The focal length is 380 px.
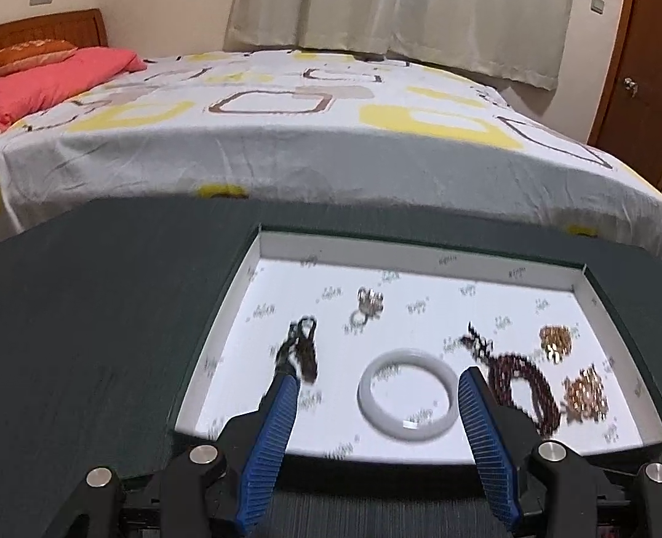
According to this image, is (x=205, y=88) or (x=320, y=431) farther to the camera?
(x=205, y=88)

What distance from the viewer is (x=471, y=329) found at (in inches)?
10.88

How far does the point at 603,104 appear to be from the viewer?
1600 millimetres

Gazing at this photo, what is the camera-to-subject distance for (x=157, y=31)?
1.568 metres

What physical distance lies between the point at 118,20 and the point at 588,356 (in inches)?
94.23

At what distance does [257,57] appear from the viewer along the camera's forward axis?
4.483 feet

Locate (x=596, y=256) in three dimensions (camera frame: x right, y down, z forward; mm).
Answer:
(368, -22, 432)

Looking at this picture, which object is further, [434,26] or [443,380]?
[434,26]

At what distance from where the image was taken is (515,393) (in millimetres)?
235

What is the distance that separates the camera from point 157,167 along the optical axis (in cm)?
51.7

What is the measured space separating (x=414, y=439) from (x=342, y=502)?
6.0 cm

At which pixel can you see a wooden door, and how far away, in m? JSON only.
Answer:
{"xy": [657, 59], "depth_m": 1.333}

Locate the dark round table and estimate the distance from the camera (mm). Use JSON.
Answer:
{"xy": [66, 342], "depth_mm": 256}

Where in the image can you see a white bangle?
[405,401]

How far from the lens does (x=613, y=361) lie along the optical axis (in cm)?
25.2

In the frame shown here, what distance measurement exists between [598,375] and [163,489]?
11.37 inches

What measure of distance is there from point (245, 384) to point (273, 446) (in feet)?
0.513

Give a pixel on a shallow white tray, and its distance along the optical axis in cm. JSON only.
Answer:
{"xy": [423, 251], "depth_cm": 33.4}

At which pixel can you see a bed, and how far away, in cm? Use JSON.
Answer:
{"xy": [282, 133], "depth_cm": 50.1}

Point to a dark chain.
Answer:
[301,351]

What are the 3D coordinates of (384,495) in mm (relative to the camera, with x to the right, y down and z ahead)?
(27, 125, 181)

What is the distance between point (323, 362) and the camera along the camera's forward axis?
0.845ft

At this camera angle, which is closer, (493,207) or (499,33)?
(493,207)
